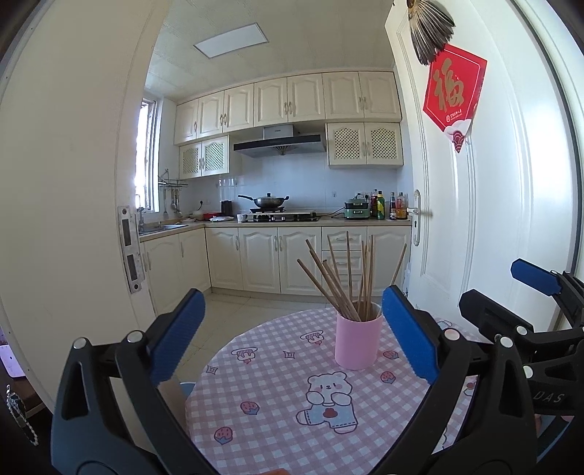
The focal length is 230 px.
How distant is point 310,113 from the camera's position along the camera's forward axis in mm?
2017

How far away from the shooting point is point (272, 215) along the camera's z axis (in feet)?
7.35

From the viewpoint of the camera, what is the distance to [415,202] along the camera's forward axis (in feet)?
2.93

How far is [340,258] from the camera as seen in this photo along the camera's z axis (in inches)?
77.72

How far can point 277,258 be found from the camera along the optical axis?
2.11m

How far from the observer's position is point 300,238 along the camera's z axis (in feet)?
6.68

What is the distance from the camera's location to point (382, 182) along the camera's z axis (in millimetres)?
2298

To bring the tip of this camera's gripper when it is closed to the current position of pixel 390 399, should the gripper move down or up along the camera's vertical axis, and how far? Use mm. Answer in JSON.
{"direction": "down", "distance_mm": 232}

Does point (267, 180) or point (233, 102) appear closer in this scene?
point (233, 102)

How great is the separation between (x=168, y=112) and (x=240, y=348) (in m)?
2.85

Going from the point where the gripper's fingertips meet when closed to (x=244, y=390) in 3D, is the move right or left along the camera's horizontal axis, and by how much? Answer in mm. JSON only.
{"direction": "left", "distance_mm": 80}

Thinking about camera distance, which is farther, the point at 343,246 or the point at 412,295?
the point at 343,246

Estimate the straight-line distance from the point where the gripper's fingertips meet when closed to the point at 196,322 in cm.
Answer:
6.0

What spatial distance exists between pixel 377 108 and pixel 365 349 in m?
2.16

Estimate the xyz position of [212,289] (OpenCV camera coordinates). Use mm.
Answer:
(-901, 712, 2320)

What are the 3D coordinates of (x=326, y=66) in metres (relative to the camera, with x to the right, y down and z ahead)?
(0.331, -1.612, 1.862)

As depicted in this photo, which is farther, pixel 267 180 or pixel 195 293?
pixel 267 180

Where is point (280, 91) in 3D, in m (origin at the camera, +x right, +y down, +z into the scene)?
(-0.135, -1.390, 2.048)

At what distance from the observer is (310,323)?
50.5cm

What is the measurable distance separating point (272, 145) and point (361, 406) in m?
2.15

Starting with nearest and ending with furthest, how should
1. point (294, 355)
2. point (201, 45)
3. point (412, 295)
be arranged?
point (294, 355), point (412, 295), point (201, 45)

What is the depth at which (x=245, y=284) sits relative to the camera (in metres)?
2.23

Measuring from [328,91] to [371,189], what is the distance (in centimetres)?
113.6

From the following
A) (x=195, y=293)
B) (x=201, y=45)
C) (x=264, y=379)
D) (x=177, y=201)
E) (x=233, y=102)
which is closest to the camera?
(x=195, y=293)

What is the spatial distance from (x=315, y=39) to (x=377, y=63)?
0.72 meters

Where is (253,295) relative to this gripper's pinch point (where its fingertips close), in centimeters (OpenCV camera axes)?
(-41.4, 68.9, 208.7)

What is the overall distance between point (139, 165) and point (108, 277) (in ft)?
7.92
